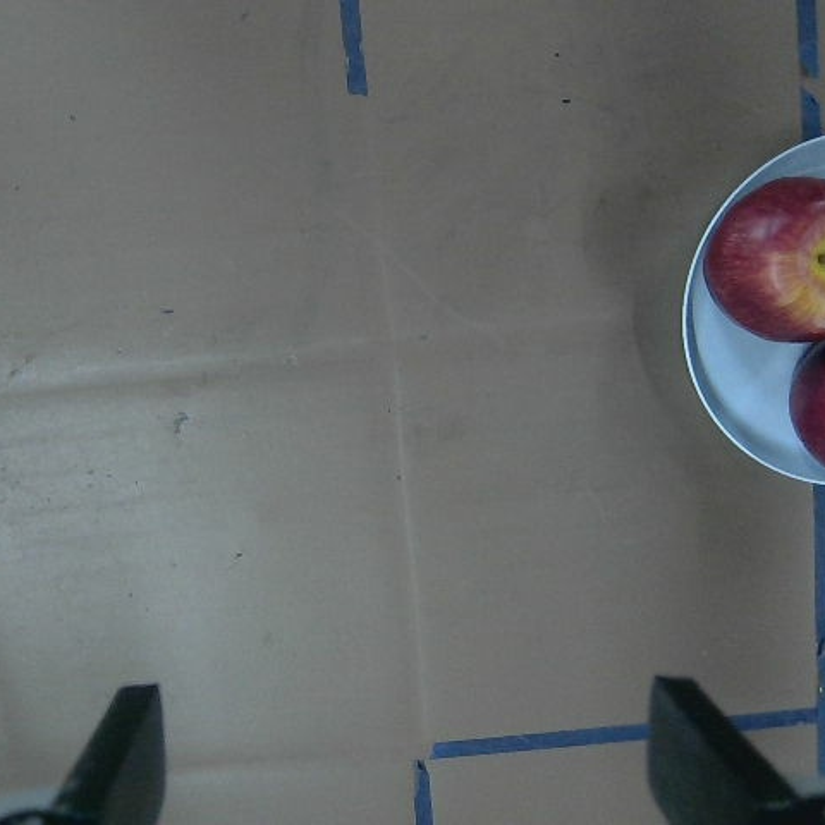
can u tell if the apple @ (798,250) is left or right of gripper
Right for the apple @ (798,250).
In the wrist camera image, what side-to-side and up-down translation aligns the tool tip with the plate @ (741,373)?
The offset is 20 centimetres right and 5 centimetres up.
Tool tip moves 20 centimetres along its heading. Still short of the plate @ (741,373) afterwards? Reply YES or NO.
YES.
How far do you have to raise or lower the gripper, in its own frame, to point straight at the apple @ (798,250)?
The up/down offset of the apple @ (798,250) from the tool axis, in gripper coordinates, is 11 centimetres up.
